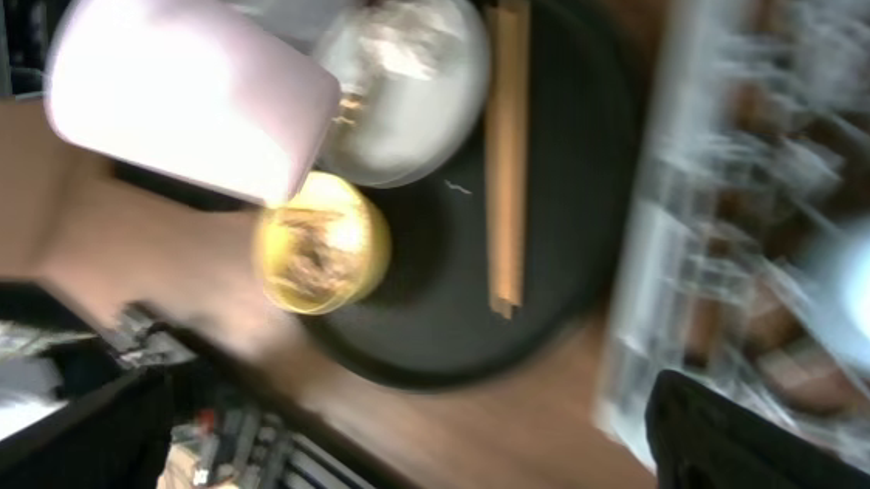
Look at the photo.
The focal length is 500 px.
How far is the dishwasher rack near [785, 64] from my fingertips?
0.313 m.
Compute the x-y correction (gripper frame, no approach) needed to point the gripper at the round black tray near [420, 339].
Right by 0.009 m, down by 0.195 m.
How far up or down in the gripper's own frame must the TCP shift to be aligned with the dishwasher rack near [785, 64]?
Up by 0.028 m.
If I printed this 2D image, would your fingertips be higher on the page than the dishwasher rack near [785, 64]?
No.
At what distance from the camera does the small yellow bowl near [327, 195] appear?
0.449 m.
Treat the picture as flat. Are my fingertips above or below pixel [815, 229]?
Below.
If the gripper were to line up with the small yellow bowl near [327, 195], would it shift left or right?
Left.
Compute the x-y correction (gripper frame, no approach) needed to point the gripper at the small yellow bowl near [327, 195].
Left by 0.074 m, down by 0.104 m.
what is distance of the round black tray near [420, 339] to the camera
0.409 m.
